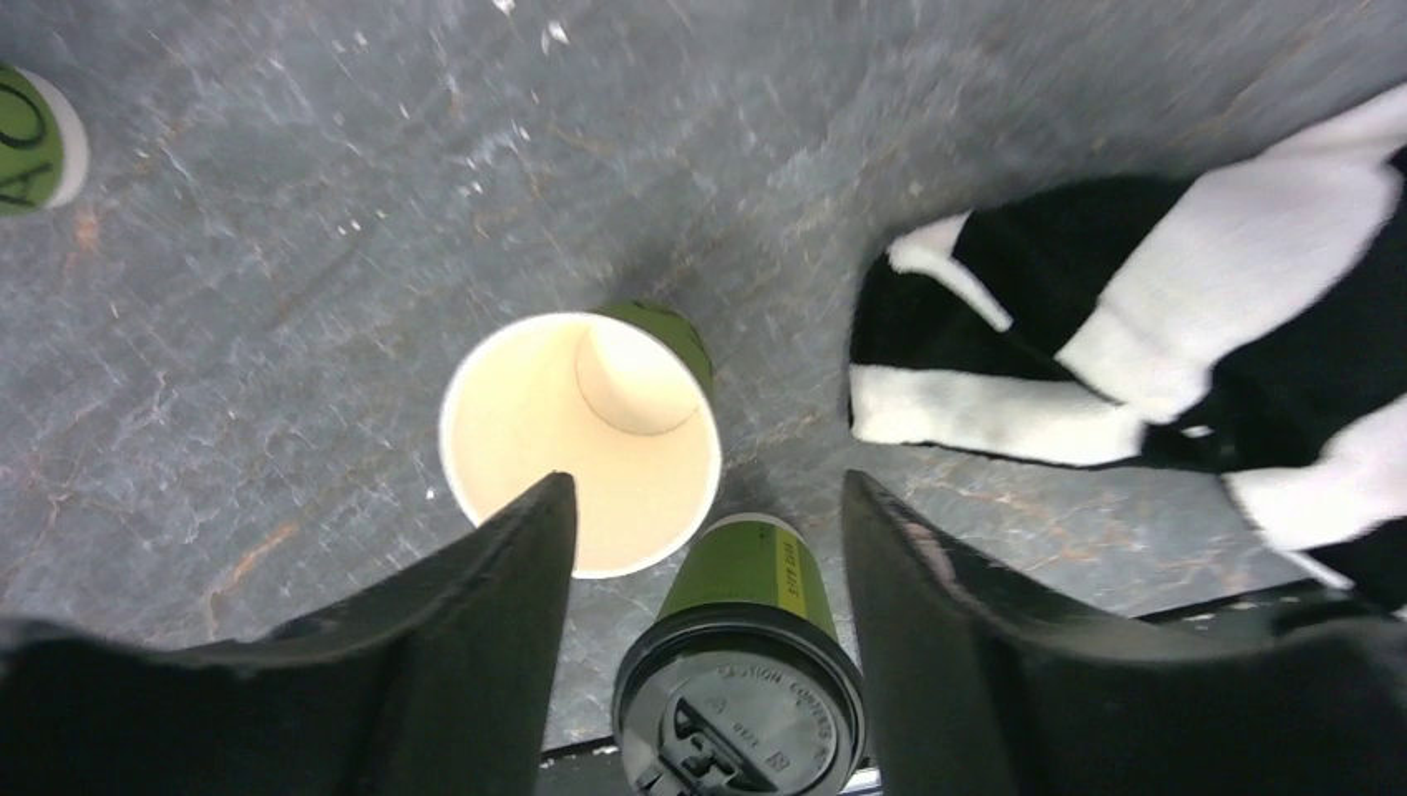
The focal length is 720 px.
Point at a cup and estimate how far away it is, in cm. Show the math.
Pixel: (42, 128)
Opposite edges: (44, 82), (44, 208)
Apparent span = 208 - 82 = 126 px
True span ≈ 5.4 cm
Depth = focal length * true span / apparent span = 720 * 5.4 / 126 = 30.9 cm
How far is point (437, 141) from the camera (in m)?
0.308
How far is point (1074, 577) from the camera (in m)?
0.338
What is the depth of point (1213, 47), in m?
0.271
